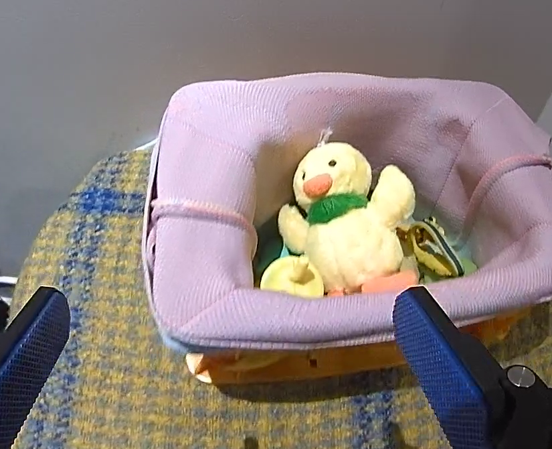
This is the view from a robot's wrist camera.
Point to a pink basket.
(283, 321)
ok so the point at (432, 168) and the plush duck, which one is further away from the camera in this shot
the point at (432, 168)
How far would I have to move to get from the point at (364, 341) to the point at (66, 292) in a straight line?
roughly 0.266 m
